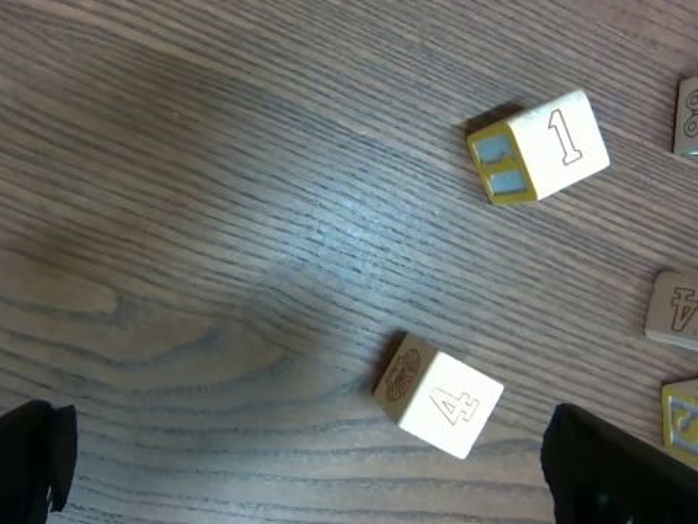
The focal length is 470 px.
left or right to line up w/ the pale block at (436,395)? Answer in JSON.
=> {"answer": "right"}
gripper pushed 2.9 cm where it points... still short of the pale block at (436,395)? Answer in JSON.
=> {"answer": true}
